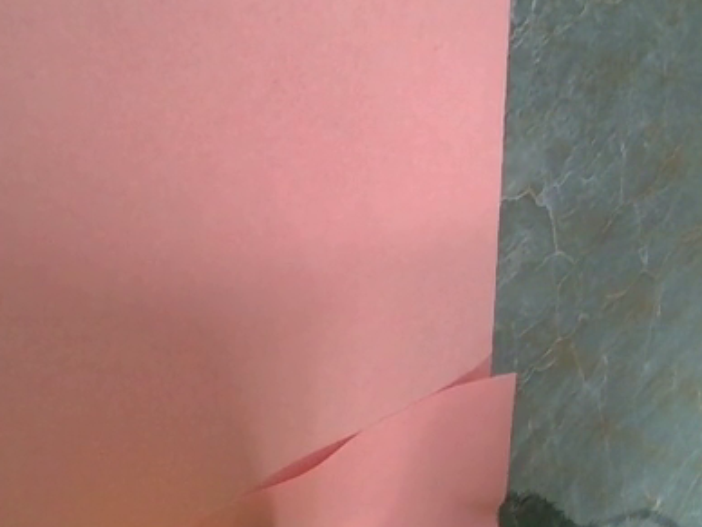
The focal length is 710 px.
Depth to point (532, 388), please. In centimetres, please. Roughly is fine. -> 14cm
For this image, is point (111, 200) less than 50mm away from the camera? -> no
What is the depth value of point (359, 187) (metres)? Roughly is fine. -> 0.09m
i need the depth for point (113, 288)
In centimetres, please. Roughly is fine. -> 7cm
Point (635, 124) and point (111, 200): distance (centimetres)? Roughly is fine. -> 11cm
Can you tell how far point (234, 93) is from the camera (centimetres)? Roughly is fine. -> 7cm
